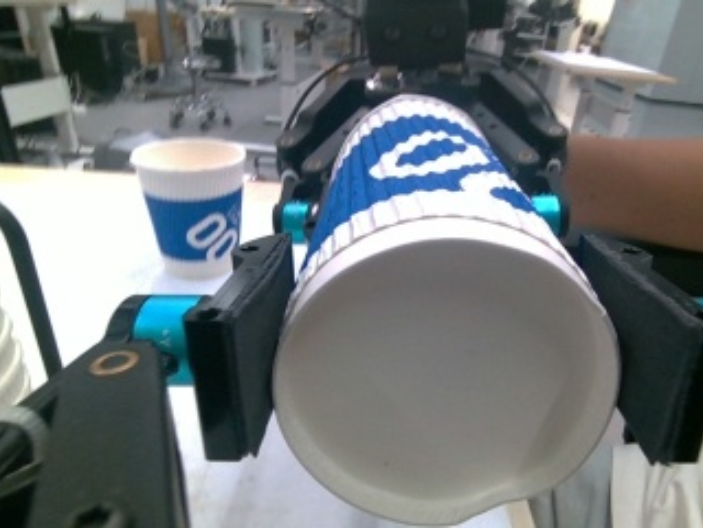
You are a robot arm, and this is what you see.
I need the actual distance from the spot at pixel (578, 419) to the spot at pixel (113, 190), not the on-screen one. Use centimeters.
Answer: 56
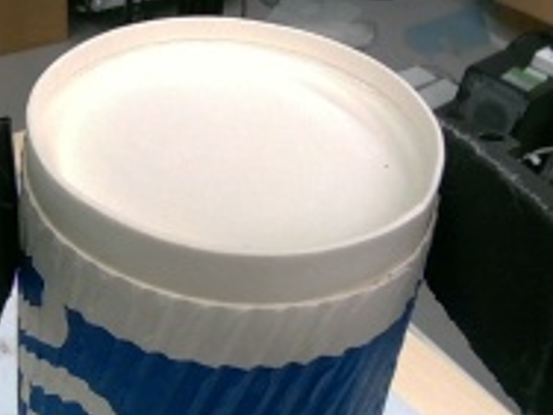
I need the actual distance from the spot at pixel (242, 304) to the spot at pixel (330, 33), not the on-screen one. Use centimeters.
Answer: 241
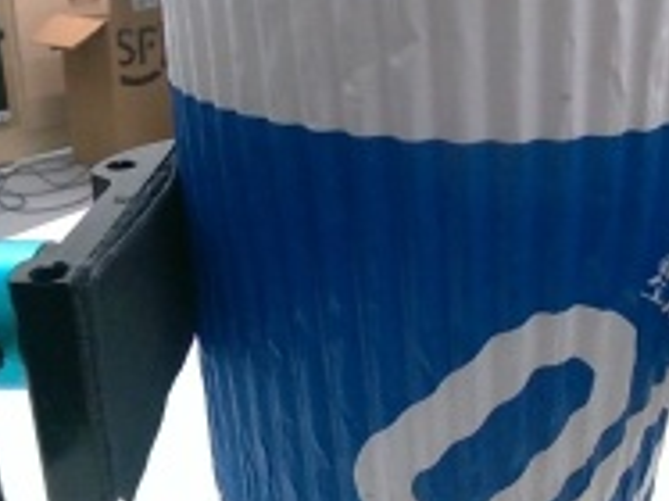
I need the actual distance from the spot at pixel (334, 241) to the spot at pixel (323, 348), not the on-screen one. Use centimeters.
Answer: 1
